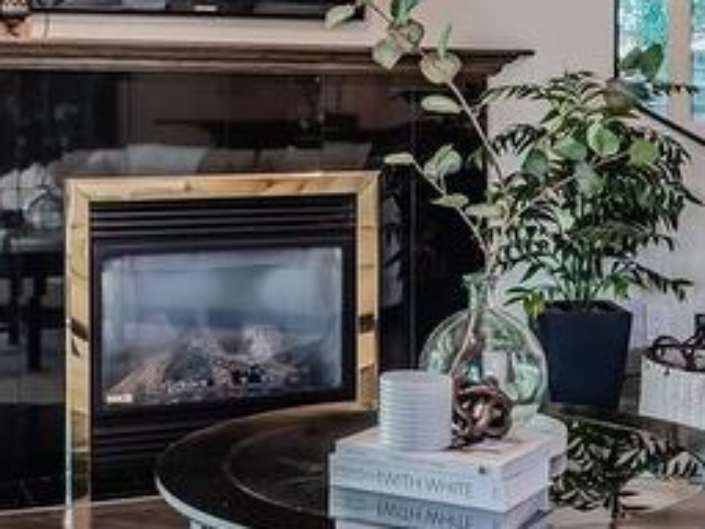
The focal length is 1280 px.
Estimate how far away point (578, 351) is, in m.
3.867
